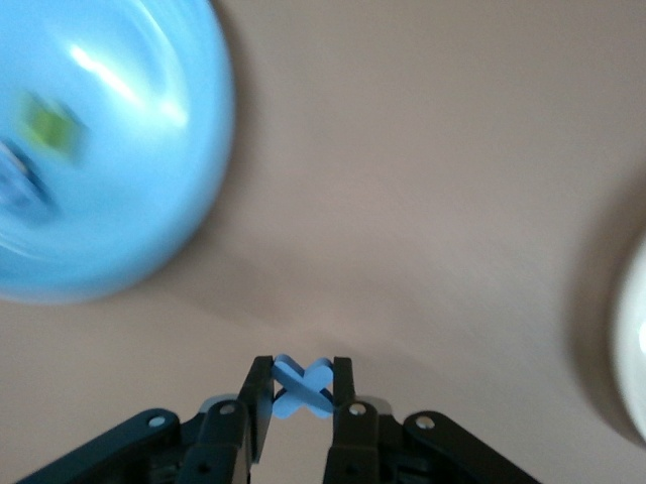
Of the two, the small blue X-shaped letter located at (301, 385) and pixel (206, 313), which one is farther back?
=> pixel (206, 313)
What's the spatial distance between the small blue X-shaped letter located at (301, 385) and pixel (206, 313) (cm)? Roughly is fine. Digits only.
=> 9
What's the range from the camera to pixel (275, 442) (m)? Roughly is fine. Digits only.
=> 0.23
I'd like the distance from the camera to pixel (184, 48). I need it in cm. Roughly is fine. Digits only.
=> 19
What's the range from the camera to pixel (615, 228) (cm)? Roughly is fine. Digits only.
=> 21
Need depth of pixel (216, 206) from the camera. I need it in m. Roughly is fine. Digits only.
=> 0.21
